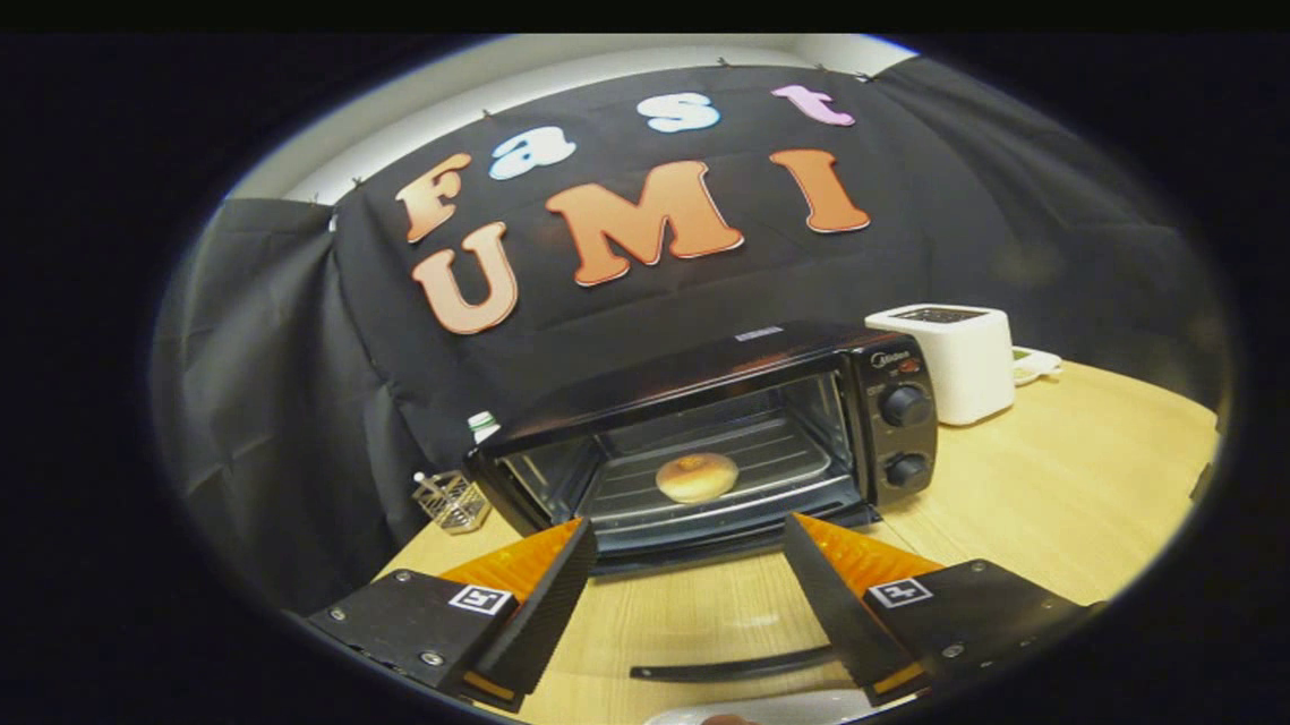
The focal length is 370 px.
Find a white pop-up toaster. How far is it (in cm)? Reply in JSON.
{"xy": [956, 358], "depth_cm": 32.6}
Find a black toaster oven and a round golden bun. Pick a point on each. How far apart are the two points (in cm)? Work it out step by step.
Black toaster oven: pixel (745, 365), depth: about 24.1 cm
Round golden bun: pixel (697, 476), depth: about 28.8 cm
Difference across the image: about 10.5 cm
Depth difference = 28.8 - 24.1 = 4.7 cm
Total distance = sqrt(difference across the image^2 + depth difference^2) = sqrt(10.5^2 + 4.7^2) = 11.5 cm
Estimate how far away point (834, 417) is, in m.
0.258
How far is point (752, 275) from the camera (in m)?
0.782
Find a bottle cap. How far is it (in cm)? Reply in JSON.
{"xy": [481, 421], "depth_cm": 44.8}
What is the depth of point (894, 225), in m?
0.727
